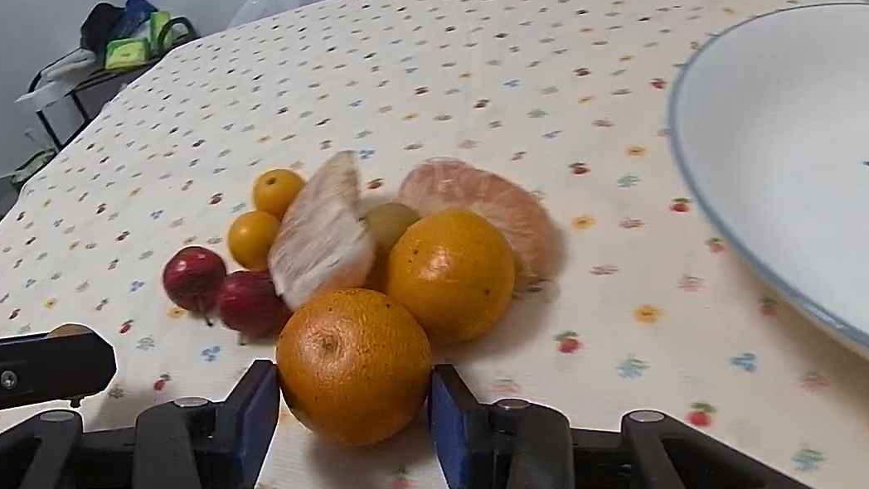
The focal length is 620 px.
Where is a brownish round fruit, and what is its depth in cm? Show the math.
Position in the image: (350, 355)
Edge pixels: (288, 322), (418, 409)
Span in the image = sqrt((418 - 288)**2 + (409 - 322)**2) = 156 px
Physical span ~ 3.6 cm
Depth = focal length * physical span / span in the image = 620 * 3.6 / 156 = 14.3 cm
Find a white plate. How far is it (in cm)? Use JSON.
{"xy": [838, 137], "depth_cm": 18.6}
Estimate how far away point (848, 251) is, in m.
0.15
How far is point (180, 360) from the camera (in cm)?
22.3
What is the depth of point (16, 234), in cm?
37.0
